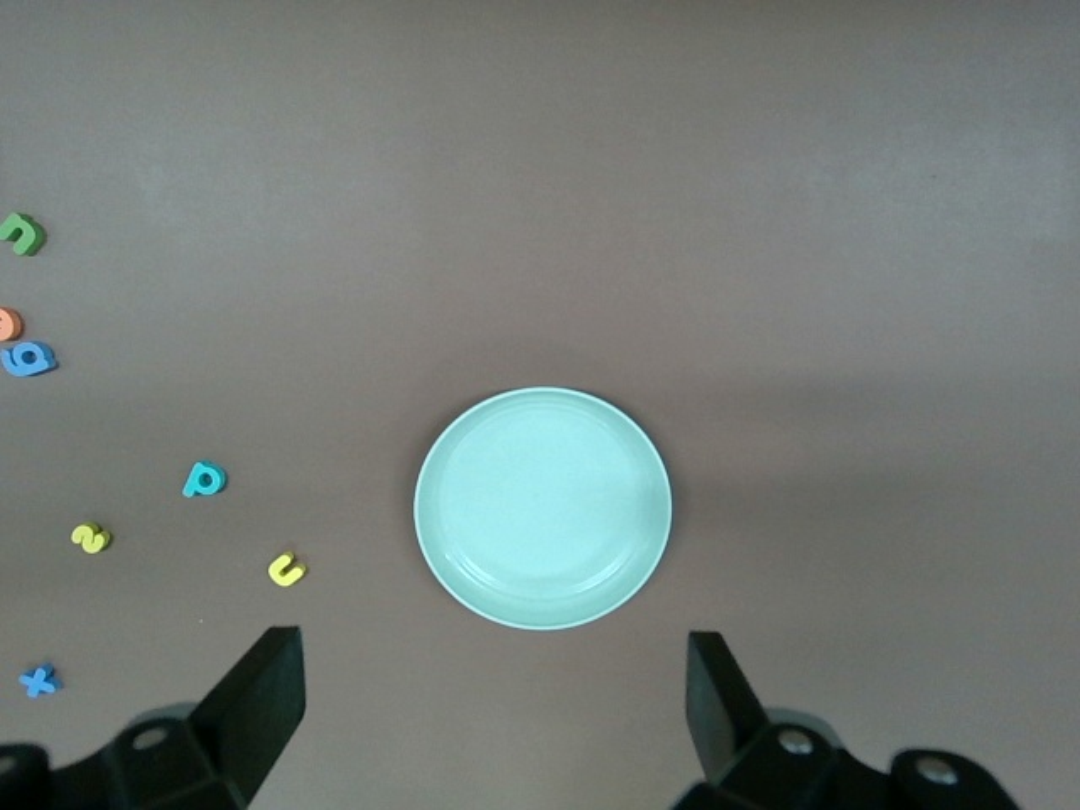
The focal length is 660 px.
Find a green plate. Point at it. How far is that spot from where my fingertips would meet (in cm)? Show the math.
Where the fingertips would meet: at (501, 645), depth ≈ 16.4 cm
Green plate: at (544, 507), depth ≈ 52.3 cm
Forward = object depth - fingertip depth = 52.3 - 16.4 = 35.9 cm
Right of the fingertips ≈ 1.1 cm
Down from the fingertips ≈ 2.0 cm
Straight-line distance = sqrt(forward^2 + right^2 + down^2) = sqrt(35.9^2 + 1.1^2 + 2.0^2) = 36.0 cm
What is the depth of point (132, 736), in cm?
10.6
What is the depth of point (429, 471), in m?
0.501
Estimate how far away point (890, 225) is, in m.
0.482
